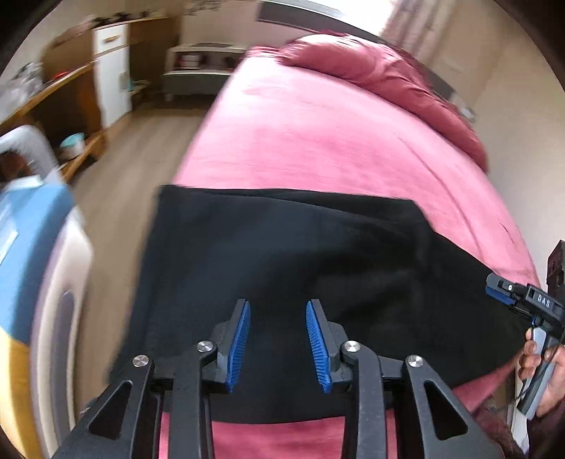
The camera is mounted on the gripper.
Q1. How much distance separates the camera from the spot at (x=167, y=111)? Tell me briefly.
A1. The camera depth at the spot at (x=167, y=111) is 44.5 inches.

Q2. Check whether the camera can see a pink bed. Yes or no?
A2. yes

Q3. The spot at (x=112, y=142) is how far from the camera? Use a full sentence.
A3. In camera coordinates, the spot at (x=112, y=142) has a depth of 34.1 inches.

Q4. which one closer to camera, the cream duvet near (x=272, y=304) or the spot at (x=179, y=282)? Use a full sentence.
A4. I can't tell, because I don't see any cream duvet.

